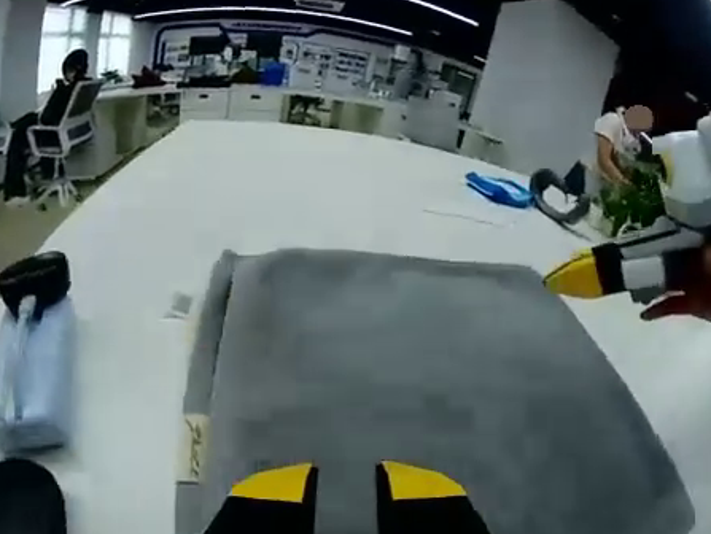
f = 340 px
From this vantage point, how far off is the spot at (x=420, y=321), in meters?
0.273m
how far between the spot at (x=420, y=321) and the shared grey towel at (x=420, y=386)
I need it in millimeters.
70mm
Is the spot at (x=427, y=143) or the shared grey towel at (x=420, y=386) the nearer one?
the shared grey towel at (x=420, y=386)
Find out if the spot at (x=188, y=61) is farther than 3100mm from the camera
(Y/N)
Y
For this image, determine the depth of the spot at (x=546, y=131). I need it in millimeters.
2755mm
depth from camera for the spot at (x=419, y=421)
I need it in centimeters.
18.7cm
